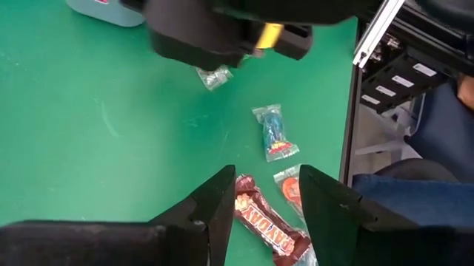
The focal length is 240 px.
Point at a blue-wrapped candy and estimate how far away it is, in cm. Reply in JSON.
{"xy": [280, 148], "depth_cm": 27.4}
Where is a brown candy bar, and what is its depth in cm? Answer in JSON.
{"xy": [289, 241], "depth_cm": 23.1}
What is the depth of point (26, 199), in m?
0.203
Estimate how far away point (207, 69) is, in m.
0.147
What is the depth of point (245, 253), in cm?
23.8
